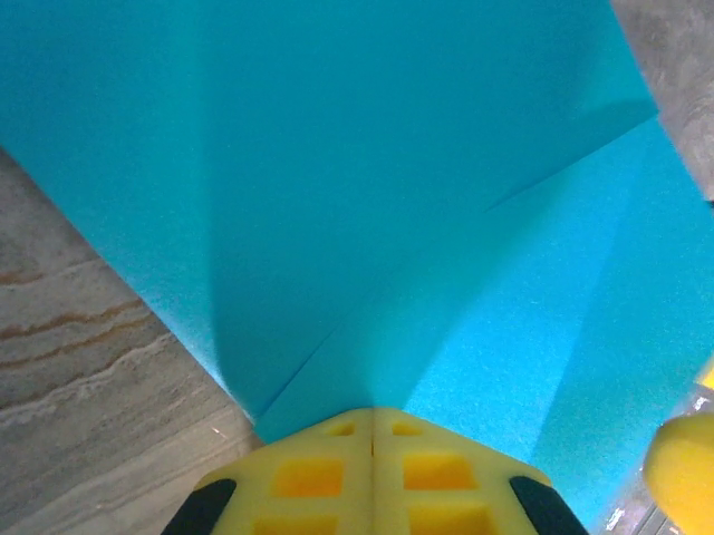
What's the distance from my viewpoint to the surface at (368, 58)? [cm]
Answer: 7.0 cm.
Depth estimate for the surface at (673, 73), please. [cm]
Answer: 12.9 cm.
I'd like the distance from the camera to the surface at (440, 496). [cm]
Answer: 5.9 cm.
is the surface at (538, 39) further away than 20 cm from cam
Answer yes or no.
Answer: No.
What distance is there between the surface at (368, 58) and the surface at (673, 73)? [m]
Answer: 0.111 m.
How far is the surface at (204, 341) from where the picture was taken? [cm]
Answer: 6.8 cm.
